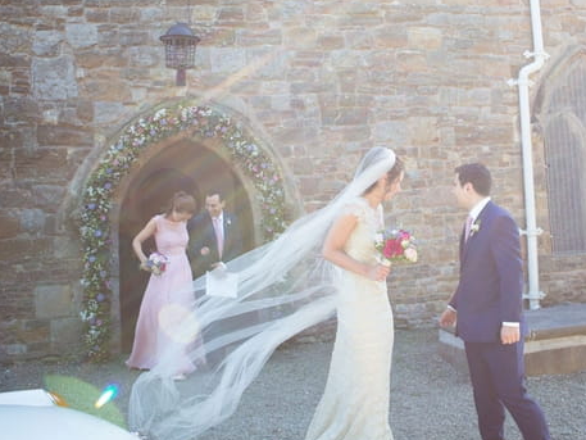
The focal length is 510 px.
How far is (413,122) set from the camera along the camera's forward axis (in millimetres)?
7570

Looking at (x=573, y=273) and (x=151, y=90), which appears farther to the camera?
(x=573, y=273)

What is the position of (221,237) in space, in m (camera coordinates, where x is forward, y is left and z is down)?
(6.70, 0.95, 0.24)

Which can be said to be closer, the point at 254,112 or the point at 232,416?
the point at 232,416

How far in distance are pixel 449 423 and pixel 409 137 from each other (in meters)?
4.45

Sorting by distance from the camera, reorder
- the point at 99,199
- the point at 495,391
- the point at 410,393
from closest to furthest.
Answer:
the point at 495,391
the point at 410,393
the point at 99,199

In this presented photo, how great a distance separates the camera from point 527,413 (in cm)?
297

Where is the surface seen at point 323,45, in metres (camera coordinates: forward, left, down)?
(7.27, -0.43, -2.45)

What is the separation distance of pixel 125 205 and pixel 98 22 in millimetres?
2514

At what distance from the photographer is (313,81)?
23.7ft

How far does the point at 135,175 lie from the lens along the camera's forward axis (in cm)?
663

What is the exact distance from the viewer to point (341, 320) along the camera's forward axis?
3209 mm

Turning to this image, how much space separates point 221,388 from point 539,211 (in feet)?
20.9

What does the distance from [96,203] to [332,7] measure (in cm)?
424

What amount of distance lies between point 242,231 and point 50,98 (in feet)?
10.3

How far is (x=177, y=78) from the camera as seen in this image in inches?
254

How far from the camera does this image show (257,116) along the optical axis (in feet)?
23.1

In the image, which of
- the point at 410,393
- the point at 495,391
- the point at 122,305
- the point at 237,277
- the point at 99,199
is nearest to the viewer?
the point at 495,391

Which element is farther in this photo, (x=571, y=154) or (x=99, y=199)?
(x=571, y=154)

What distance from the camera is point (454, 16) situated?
7801 millimetres

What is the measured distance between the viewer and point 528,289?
26.3 feet

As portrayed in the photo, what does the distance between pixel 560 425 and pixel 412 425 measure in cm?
111

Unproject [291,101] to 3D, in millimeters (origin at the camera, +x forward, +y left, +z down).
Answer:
(7135, 24, -1634)
